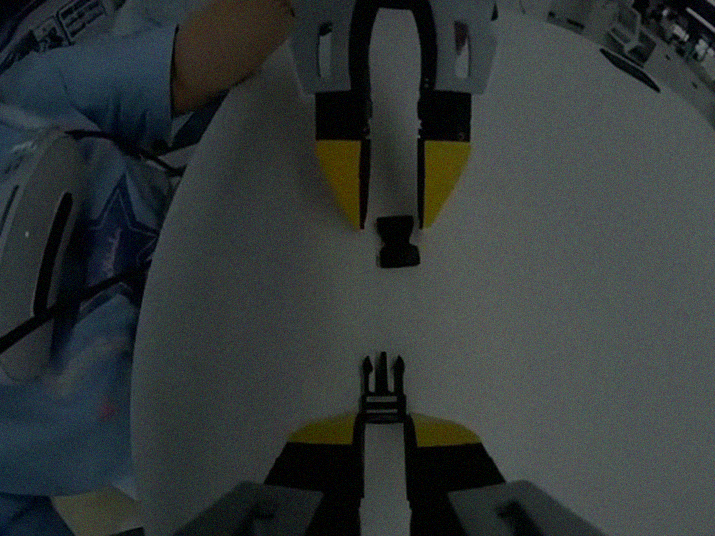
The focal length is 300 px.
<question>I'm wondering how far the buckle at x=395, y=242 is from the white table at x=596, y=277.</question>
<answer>approx 12.8 cm</answer>
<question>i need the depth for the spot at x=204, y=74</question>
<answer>The camera is 19.5 cm from the spot at x=204, y=74.</answer>
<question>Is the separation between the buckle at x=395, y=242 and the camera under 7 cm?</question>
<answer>No.</answer>
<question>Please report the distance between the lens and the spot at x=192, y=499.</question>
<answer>Looks like 10.5 cm.</answer>
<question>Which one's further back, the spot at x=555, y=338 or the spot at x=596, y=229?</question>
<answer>The more distant is the spot at x=596, y=229.</answer>
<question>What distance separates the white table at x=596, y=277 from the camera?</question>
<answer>About 13.7 cm.</answer>
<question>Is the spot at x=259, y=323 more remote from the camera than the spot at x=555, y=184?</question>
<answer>No.</answer>
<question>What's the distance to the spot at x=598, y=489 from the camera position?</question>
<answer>Maybe 8.6 cm.</answer>
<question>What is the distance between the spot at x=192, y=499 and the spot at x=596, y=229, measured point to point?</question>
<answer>Just about 30.2 cm.</answer>
